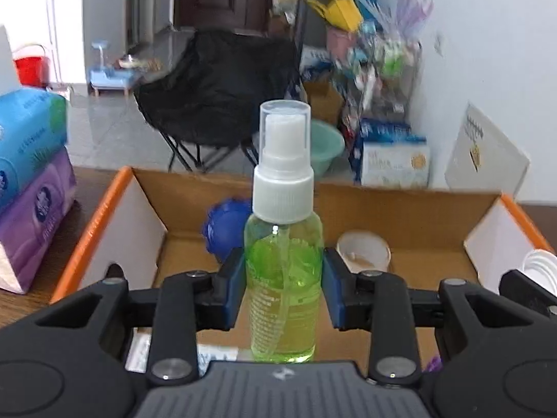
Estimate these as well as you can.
Q1. How far is the white cap near x=282, y=175 from me, looking through this camera?
A1. I'd say 12.5cm.

Q2. What is the maximum extent of the white cap near x=282, y=175?
A2. Approximately 4.1cm.

Q3. I'd like to know the width of the white cap near x=282, y=175.
A3. Something like 1.7cm.

